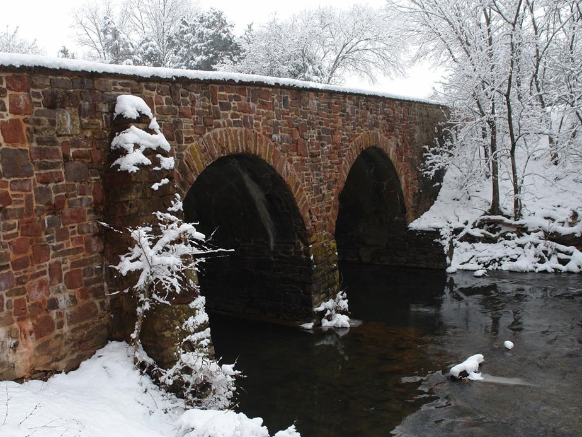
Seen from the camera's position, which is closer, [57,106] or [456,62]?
[57,106]

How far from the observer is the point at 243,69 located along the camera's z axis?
28.4m

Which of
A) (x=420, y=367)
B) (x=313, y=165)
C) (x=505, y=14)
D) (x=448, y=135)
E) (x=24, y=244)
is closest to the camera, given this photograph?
(x=24, y=244)

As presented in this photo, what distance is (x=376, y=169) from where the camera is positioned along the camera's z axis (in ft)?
47.0

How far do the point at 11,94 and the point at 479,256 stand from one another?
12.7 metres

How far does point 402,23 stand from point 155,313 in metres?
14.2

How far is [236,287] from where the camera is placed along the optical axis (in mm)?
11164

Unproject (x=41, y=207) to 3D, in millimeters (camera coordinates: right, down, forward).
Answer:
(-2619, -113, 5299)

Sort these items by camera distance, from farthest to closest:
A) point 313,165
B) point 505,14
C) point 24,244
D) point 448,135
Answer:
1. point 448,135
2. point 505,14
3. point 313,165
4. point 24,244

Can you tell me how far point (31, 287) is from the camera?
5169mm

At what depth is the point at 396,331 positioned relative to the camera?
32.2ft

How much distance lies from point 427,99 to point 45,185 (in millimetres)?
12682

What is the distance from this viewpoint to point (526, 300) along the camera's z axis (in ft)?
36.9

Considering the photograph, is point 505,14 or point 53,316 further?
point 505,14

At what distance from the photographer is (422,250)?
1480 cm

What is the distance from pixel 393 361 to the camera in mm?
8377

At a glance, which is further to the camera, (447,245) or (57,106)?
(447,245)

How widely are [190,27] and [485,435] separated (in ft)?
94.7

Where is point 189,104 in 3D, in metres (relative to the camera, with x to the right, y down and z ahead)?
(-1.43, -1.61, 7.19)

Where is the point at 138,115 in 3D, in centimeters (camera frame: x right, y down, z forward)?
(-179, -121, 597)

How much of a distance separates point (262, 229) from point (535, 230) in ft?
26.9

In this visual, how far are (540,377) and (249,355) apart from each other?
456 centimetres

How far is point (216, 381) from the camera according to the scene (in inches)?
228
